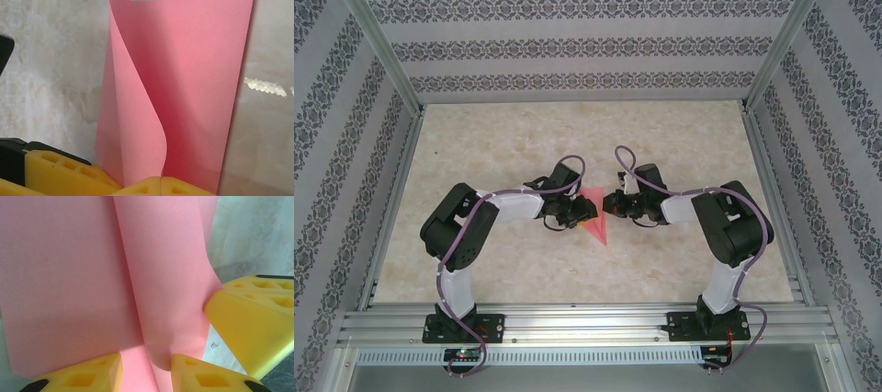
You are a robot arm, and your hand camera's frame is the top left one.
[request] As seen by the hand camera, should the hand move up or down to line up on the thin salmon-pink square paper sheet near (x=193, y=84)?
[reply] up
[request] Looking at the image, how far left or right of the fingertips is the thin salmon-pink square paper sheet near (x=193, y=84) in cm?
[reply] right 1.2
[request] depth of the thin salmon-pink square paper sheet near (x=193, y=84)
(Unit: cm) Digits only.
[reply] 10.2
